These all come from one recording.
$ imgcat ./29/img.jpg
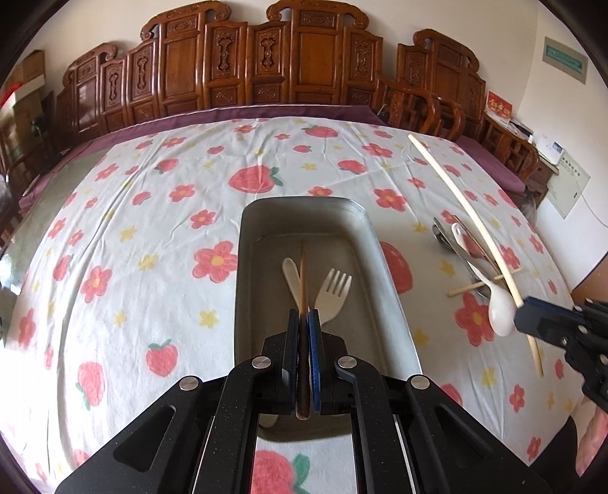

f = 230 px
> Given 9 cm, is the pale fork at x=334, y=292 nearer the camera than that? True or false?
false
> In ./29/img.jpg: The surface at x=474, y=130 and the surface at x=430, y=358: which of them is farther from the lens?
surface at x=474, y=130
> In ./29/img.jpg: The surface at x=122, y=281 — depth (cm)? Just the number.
21.2
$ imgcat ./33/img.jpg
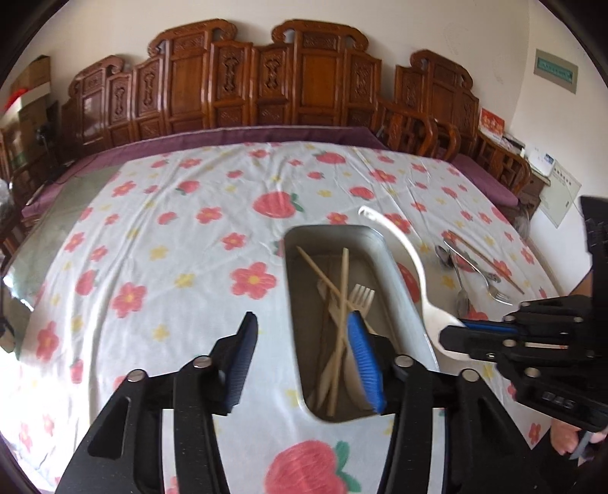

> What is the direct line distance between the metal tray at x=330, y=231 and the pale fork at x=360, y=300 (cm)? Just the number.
9.0
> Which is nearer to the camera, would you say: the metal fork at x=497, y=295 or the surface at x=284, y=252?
surface at x=284, y=252
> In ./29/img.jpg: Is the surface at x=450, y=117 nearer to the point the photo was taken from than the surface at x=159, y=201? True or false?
false
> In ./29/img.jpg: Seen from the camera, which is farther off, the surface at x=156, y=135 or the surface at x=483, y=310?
surface at x=156, y=135
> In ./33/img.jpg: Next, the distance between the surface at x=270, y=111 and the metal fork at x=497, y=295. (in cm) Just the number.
122.2
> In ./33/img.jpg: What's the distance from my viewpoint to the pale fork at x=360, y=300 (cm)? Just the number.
25.1
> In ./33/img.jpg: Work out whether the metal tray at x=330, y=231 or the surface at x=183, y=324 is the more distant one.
metal tray at x=330, y=231
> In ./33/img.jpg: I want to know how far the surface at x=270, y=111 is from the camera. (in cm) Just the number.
103.9
